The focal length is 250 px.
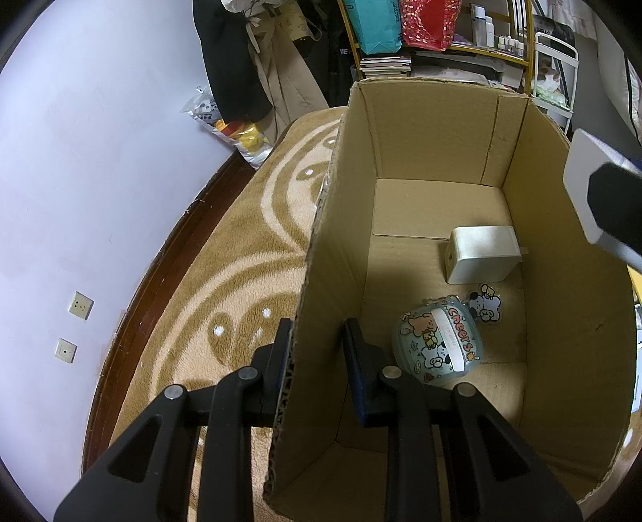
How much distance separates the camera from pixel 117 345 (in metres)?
0.739

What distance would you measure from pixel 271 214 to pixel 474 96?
0.243 metres

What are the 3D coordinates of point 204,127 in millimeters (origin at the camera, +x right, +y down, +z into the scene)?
(-482, -578, 864)

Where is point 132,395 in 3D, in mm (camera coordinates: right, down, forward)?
(-228, 164, 208)

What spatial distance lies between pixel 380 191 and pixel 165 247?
38.20 inches

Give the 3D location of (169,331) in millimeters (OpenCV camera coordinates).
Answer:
(-170, 80, 239)

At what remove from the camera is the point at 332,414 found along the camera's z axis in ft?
0.389

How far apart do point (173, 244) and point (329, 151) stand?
0.871 metres

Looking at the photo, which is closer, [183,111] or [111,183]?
[111,183]

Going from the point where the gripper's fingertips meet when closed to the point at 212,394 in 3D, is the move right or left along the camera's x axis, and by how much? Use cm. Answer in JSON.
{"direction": "left", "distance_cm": 3.2}

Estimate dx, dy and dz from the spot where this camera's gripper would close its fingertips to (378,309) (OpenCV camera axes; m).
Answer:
(0.045, 0.000, 0.045)

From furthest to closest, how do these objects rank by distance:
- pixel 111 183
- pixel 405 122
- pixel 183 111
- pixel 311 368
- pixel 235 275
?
pixel 183 111
pixel 111 183
pixel 235 275
pixel 405 122
pixel 311 368

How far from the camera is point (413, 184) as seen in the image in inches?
8.61

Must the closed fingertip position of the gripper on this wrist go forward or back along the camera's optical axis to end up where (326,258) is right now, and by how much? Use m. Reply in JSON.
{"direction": "back", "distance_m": 0.033}

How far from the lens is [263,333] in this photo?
0.693 feet

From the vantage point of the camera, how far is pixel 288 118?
0.881m

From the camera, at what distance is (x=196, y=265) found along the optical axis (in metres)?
0.281

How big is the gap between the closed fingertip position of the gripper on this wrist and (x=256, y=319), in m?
0.107

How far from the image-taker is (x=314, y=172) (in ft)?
0.981

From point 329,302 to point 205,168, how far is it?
3.581ft

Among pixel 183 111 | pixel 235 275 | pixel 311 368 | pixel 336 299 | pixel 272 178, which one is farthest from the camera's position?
pixel 183 111

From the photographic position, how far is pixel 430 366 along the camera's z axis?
0.123 metres

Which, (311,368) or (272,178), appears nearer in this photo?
(311,368)

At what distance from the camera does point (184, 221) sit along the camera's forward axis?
3.113 feet

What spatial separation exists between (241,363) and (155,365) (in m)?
0.123

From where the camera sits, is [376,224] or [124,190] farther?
[124,190]

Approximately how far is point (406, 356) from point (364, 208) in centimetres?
10.4
